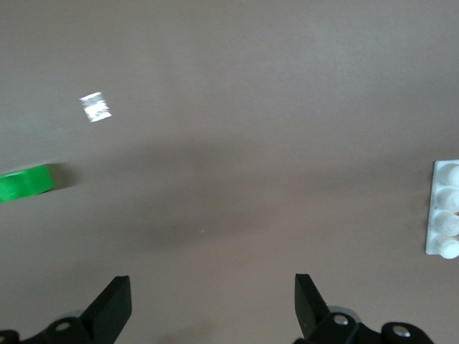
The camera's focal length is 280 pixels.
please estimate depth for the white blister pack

35 centimetres.

